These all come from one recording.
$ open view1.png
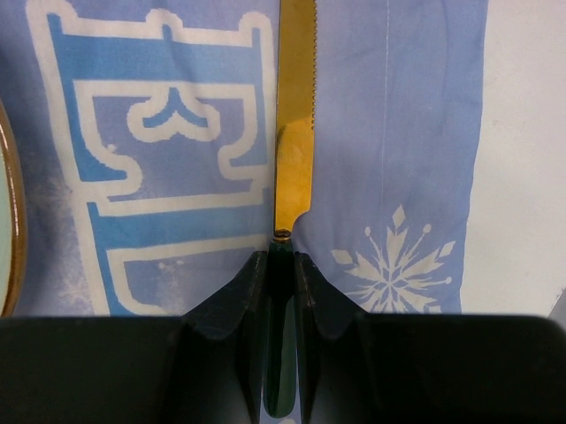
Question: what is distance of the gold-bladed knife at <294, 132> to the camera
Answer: 132 mm.

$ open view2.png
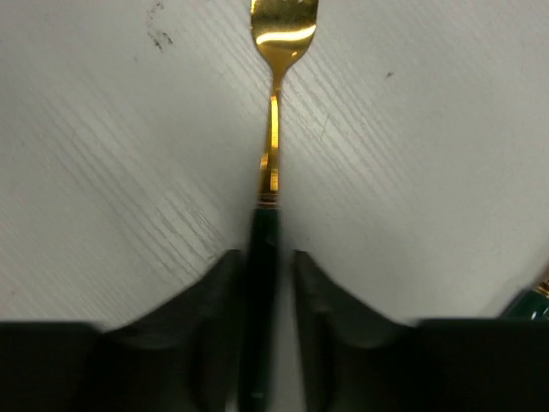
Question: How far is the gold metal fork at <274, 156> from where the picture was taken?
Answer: 145 mm.

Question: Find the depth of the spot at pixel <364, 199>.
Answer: 147 mm.

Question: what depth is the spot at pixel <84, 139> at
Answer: 146 mm.

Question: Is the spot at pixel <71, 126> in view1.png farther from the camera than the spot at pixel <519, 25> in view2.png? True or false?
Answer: False.

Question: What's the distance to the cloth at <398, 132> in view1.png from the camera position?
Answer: 152 mm.

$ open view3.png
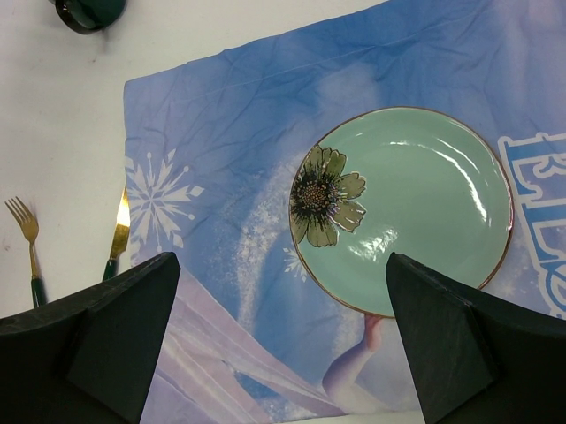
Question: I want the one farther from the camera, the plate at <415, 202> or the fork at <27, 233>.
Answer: The fork.

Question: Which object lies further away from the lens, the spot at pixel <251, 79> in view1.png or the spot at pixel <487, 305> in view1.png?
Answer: The spot at pixel <487, 305> in view1.png.

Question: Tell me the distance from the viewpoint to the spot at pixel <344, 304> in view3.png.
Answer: 315 mm.

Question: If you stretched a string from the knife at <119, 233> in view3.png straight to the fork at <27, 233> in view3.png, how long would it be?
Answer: 140 mm.

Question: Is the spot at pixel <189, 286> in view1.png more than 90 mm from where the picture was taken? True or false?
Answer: True.

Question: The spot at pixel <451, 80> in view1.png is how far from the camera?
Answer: 154 mm.

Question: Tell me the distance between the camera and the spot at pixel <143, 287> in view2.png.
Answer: 151 mm.

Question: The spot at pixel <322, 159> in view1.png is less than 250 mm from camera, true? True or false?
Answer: True.

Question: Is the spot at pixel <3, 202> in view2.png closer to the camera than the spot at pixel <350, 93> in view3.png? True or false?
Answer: True.

